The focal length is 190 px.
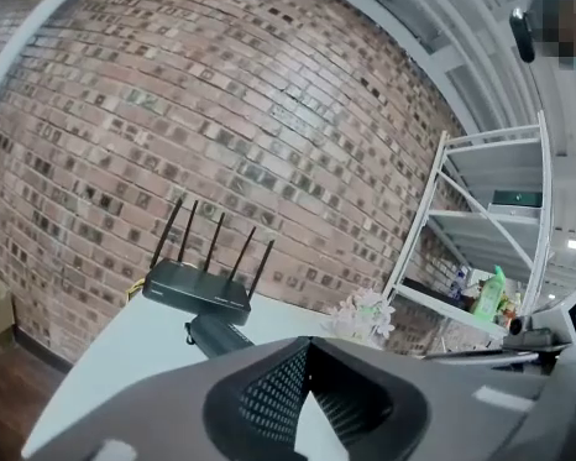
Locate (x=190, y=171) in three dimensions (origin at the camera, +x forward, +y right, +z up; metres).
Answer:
(0.571, -0.316, 0.194)

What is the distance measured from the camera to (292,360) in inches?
3.12

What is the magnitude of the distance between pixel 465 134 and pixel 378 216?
1.238 metres

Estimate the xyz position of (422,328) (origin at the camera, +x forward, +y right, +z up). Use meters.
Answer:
(1.028, 0.948, -0.693)

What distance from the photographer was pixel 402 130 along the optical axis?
0.813 metres

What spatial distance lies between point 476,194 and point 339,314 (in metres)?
1.359

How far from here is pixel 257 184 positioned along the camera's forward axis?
0.637m

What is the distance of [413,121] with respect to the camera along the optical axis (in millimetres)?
836

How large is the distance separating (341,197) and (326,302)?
17.87 inches

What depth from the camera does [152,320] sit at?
0.933ft

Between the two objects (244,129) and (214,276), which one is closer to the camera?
(214,276)

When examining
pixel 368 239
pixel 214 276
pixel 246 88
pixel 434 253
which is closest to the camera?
pixel 214 276

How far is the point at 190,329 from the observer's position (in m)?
0.285

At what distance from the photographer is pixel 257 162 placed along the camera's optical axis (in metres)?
0.631

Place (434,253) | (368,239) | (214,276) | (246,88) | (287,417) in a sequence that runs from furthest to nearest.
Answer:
(434,253)
(368,239)
(246,88)
(214,276)
(287,417)

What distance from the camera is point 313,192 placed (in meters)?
0.698

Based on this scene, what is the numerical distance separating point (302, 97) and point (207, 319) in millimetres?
791

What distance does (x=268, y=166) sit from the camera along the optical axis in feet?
2.108

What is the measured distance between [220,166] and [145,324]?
0.499 meters

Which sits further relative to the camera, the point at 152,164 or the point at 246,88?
the point at 246,88

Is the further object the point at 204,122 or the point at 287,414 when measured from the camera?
the point at 204,122

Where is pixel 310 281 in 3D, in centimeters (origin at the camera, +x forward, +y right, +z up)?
(72.8, 9.1, -20.4)

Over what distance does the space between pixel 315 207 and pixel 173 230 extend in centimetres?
50.6
